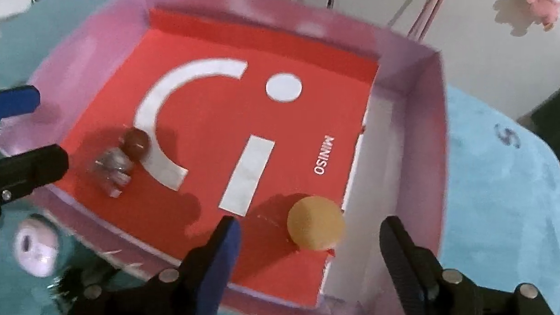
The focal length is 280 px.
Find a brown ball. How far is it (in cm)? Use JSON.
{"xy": [314, 217], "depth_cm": 18.0}
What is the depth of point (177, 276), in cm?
7.4
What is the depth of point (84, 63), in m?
0.19
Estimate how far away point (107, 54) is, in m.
0.22
